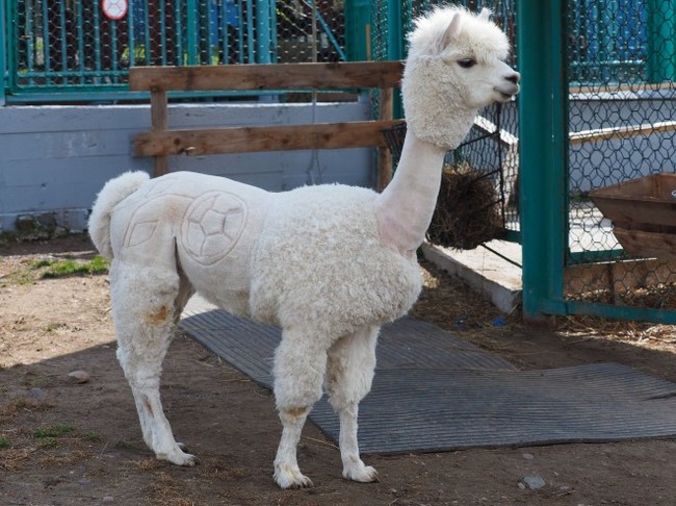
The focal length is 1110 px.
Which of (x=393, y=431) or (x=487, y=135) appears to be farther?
(x=487, y=135)

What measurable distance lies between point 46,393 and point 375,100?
5915 mm

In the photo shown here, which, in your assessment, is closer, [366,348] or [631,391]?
[366,348]

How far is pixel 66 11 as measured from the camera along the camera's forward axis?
1007cm

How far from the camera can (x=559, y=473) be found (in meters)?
4.48

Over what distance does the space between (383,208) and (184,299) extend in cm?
107

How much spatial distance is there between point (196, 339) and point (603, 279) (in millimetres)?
2553

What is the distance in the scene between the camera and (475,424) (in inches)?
199

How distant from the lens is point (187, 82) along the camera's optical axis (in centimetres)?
859

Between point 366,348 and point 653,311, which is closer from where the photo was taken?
point 366,348

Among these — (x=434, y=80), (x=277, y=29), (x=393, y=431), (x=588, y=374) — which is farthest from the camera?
(x=277, y=29)

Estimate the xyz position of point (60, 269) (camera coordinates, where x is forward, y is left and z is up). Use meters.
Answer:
(8.44, 2.11, -0.12)

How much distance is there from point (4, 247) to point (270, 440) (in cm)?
532

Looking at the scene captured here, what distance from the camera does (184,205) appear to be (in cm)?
440

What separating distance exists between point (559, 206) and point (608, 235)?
1.98 m

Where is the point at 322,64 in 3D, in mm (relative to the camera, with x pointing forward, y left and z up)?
(9000, 123, 1535)

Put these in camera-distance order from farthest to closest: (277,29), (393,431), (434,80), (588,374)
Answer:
(277,29), (588,374), (393,431), (434,80)

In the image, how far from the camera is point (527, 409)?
5.28 m

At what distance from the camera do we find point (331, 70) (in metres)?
9.02

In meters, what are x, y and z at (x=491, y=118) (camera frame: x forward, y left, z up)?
(7.68, -1.06, 0.93)

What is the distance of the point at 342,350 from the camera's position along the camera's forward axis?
4258mm

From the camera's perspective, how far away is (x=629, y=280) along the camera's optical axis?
706 centimetres

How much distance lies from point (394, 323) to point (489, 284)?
0.88m
